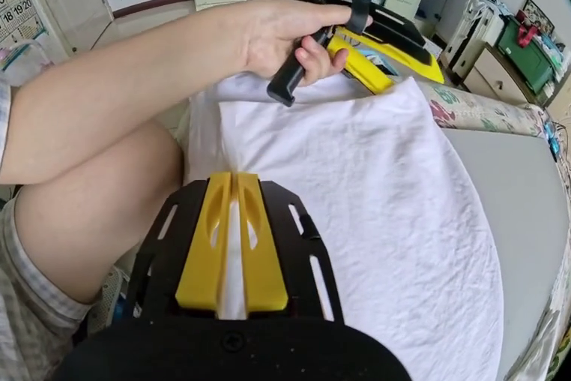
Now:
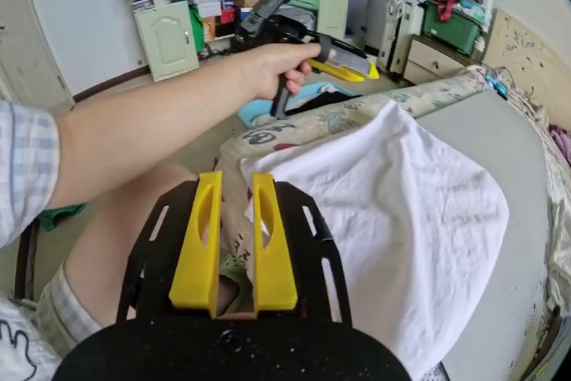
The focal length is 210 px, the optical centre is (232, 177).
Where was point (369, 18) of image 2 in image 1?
[446, 8]
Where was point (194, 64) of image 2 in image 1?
out of view
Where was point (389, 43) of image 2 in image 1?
[459, 41]
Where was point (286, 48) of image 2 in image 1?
moved
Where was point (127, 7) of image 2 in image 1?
out of view
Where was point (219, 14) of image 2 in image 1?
out of view
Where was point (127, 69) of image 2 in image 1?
out of view
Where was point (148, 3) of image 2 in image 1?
out of view
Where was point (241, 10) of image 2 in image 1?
out of view
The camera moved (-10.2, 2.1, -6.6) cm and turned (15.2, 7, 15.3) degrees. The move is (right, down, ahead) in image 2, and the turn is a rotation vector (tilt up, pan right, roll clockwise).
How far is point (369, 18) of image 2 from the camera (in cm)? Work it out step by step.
Match in image 1: (446, 8)
Lens distortion: too large to triangulate
Depth ~ 188.8 cm
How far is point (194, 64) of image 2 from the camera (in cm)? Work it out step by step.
Match in image 1: out of view, so can't triangulate
Depth ~ 180.0 cm
